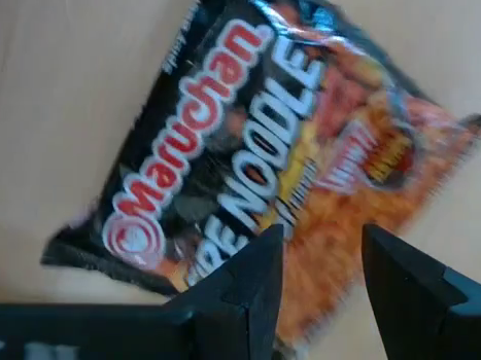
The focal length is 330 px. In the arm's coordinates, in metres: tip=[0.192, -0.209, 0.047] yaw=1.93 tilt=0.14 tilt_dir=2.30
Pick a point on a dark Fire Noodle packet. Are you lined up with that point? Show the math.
Dark Fire Noodle packet: pixel (266, 180)
Going straight down, the gripper lands at: (308, 210)
Offset right in the image ≈ -0.016 m
Offset up in the image ≈ 0.012 m
Image right, in the arm's axes = (cos(yaw), sin(yaw)) = (cos(1.93), sin(1.93)) = (-0.352, 0.936)
Image up, in the arm's axes = (-sin(yaw), cos(yaw)) = (-0.936, -0.352)
Move = offset right × image right + offset up × image up = -0.016 × (-0.352, 0.936) + 0.012 × (-0.936, -0.352) = (-0.006, -0.019) m
Goal = tip + move = (0.192, -0.209) + (-0.006, -0.019) = (0.186, -0.228) m
Distance to move = √((-0.006)² + (-0.019)²) = 0.01992 m
Lined up (within 0.02 m)? 0.01992 < 0.02, so yes
